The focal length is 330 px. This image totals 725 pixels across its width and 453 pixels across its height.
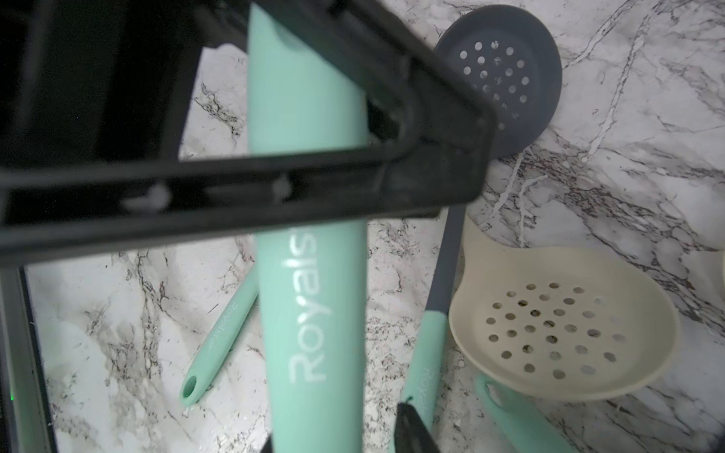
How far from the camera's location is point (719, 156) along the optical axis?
0.827 ft

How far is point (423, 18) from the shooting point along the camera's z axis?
369 mm

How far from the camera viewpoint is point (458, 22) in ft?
0.867

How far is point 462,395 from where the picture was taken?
0.201 meters

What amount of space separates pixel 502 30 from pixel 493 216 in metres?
0.133

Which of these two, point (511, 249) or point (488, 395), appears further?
point (511, 249)

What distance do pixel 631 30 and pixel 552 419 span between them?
0.327 m

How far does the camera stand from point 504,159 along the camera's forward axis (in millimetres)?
275

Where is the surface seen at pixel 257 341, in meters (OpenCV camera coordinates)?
(-0.077, 0.078, 0.233)

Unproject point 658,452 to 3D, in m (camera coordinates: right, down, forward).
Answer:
(0.157, 0.112, 0.177)

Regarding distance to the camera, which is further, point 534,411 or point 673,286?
point 673,286

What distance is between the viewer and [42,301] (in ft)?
0.907

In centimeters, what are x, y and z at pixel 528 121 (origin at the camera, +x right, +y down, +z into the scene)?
(12.8, -7.5, 26.3)

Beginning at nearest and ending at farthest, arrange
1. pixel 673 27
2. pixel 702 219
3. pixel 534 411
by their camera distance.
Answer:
pixel 534 411
pixel 702 219
pixel 673 27

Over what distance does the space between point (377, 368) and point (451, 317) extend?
0.192 feet

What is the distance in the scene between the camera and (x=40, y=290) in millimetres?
282

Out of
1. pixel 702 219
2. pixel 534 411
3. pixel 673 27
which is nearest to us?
pixel 534 411

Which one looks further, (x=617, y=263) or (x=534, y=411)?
(x=617, y=263)

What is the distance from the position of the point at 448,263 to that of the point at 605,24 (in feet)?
0.922

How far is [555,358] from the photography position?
0.606 ft

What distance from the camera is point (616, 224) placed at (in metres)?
0.239

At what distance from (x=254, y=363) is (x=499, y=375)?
0.160 metres

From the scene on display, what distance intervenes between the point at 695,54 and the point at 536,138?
0.164 m
